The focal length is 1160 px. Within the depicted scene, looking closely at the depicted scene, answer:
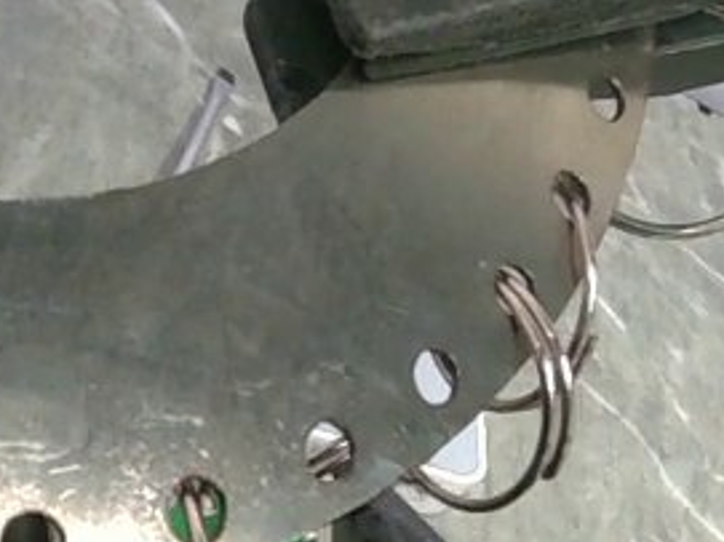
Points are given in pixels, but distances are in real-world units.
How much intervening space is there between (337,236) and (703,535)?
0.379 m

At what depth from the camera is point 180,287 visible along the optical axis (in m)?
0.078

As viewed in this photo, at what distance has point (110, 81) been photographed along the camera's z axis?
422 mm

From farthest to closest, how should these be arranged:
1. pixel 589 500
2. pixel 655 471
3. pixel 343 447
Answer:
pixel 655 471, pixel 589 500, pixel 343 447

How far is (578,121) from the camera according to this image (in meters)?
0.103

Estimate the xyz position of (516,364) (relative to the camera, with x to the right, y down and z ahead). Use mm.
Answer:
(12, 7, 92)

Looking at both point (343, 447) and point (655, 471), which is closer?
point (343, 447)

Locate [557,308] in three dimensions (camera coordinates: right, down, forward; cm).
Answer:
(1.6, 0.3, 9.6)

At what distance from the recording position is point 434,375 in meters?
0.088

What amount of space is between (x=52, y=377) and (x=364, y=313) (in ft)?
0.081

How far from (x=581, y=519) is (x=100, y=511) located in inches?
13.88

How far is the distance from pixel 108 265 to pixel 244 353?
1.1 cm

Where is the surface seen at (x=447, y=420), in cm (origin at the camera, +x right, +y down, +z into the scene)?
(0.6, 1.1, 8.7)

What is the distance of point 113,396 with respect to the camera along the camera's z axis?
7.3 centimetres

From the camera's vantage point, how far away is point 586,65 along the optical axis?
10.7 cm

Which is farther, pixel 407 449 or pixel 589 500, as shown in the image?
pixel 589 500

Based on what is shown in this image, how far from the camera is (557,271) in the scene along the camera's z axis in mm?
97

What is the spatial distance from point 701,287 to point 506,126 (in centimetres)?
45.1

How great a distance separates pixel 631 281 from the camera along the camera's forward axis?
0.506 m

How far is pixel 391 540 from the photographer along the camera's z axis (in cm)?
11.1

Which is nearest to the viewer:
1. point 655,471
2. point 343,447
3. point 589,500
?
point 343,447

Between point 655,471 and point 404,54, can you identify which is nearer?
point 404,54
